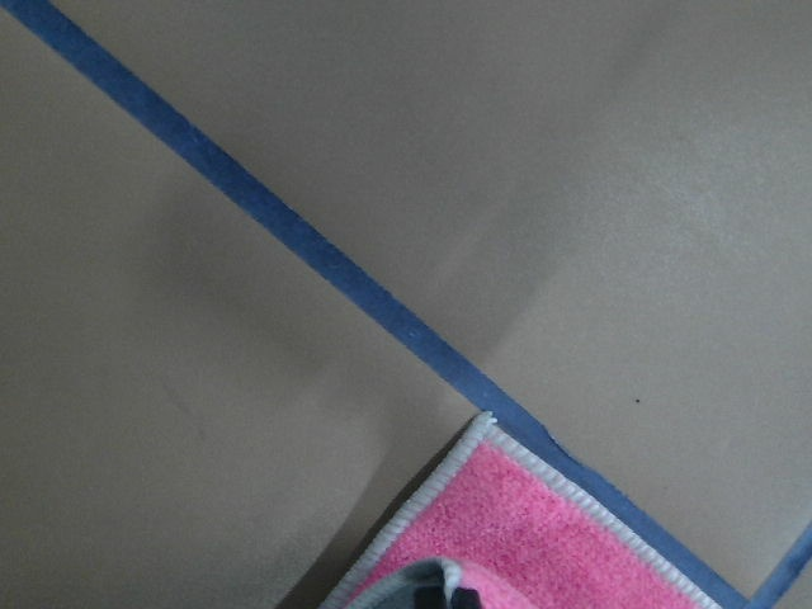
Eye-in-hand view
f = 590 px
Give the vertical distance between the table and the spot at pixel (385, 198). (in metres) Approx. 0.000 metres.
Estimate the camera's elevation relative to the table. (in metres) Approx. 0.193 metres.
